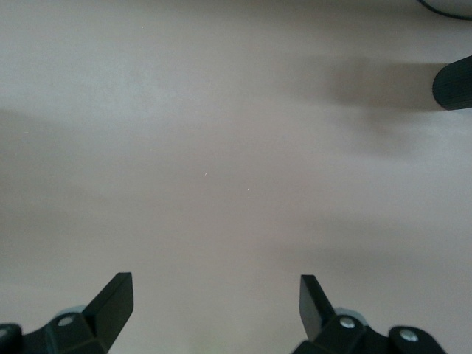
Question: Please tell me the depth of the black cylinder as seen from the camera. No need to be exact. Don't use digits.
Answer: Five hundred twelve millimetres

